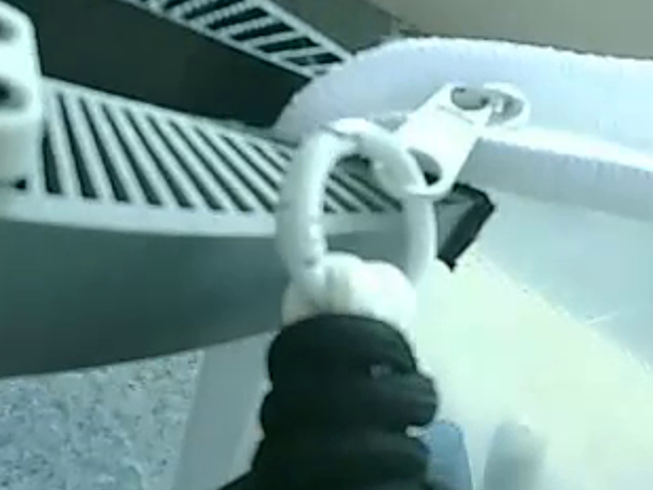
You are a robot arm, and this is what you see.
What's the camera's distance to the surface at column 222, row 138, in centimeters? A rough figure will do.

Somewhere near 11 centimeters.

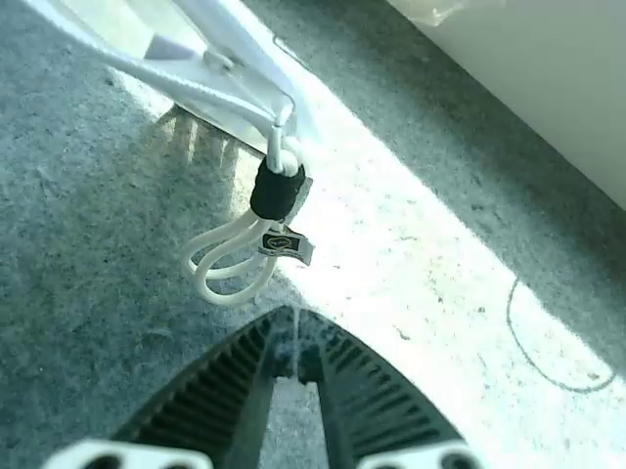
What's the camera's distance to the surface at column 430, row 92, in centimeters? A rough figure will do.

Somewhere near 42 centimeters.

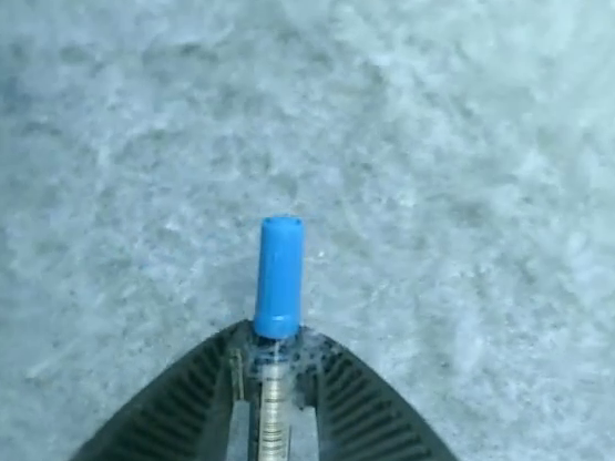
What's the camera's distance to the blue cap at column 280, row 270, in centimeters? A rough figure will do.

Somewhere near 11 centimeters.

